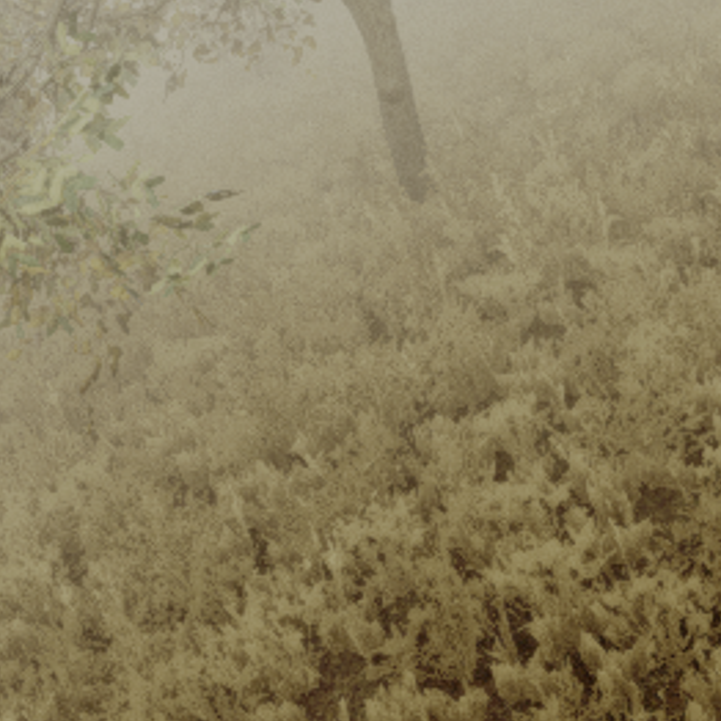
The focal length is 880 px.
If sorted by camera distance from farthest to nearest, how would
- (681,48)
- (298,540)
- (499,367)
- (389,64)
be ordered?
1. (681,48)
2. (389,64)
3. (499,367)
4. (298,540)

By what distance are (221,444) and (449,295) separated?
2253 mm

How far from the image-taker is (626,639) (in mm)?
4455

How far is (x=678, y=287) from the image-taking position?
21.4ft

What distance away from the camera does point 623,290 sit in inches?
233

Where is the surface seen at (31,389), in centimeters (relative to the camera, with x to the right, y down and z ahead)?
(-302, 21, 827)

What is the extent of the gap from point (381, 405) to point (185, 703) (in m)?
2.29

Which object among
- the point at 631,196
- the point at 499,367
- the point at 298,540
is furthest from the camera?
the point at 631,196

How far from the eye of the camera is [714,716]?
3787 millimetres

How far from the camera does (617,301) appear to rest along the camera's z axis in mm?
5955

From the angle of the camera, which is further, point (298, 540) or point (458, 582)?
point (298, 540)

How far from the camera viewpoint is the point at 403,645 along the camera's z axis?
4.85 metres

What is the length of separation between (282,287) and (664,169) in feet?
12.0

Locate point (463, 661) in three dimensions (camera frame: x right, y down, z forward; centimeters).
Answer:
(48, 136, 437)

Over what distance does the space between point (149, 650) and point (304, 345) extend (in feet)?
10.1

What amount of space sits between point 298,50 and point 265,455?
5.38 m

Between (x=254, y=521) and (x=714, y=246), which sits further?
(x=714, y=246)

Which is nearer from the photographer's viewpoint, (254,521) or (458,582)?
(458,582)

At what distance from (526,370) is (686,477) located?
1537 mm

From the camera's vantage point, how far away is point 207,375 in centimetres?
727

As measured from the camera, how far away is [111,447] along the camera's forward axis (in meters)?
7.33

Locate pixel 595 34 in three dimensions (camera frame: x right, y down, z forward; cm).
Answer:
(295, -411, 1050)

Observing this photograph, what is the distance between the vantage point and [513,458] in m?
5.58
